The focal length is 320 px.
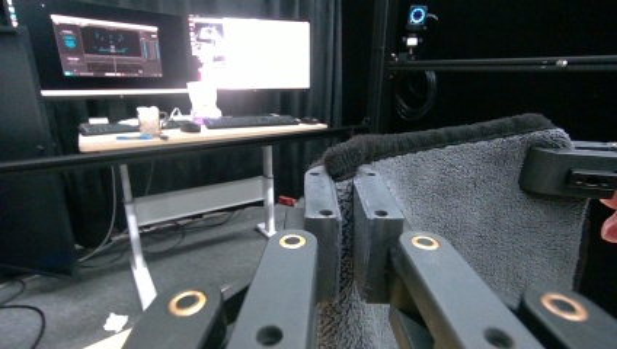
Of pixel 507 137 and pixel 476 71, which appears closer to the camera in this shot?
pixel 507 137

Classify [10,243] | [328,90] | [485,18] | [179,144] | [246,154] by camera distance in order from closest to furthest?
[179,144] < [485,18] < [10,243] < [246,154] < [328,90]

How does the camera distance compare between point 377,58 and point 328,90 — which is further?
point 328,90

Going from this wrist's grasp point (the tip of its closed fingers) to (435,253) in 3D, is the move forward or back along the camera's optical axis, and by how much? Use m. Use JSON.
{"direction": "back", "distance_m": 0.046}

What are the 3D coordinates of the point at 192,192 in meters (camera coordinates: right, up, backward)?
(-0.614, -0.093, -1.669)

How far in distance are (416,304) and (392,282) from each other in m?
0.014

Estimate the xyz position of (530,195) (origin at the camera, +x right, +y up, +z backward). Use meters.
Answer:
(0.130, -0.012, -0.184)

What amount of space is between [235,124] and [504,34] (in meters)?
1.102

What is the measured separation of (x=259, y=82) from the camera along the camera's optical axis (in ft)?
5.407

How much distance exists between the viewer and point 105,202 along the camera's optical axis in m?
1.714

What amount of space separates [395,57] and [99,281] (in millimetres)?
1738

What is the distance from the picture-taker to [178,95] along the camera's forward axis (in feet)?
5.002

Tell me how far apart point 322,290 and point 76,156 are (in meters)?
1.038

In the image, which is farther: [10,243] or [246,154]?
[246,154]

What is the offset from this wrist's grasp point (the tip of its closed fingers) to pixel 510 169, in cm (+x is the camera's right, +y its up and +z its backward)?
(10.5, 1.1, -6.5)

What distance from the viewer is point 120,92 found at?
53.49 inches

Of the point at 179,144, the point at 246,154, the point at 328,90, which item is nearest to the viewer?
the point at 179,144

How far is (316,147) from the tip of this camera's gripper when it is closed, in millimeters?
2414

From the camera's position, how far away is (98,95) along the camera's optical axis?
1.310 metres

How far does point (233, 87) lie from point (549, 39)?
130.8cm

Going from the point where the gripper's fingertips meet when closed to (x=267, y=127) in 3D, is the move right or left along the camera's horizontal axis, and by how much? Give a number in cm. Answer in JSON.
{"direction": "left", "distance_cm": 20.0}

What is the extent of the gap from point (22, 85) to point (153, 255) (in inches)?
38.49

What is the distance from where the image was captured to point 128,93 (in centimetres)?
138.1

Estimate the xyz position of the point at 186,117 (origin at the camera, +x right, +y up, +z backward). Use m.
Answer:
(-0.591, 0.281, -1.527)

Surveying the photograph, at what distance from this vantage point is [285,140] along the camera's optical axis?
1.273 meters

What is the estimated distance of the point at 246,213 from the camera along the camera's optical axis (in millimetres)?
2238

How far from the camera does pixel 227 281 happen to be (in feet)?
4.966
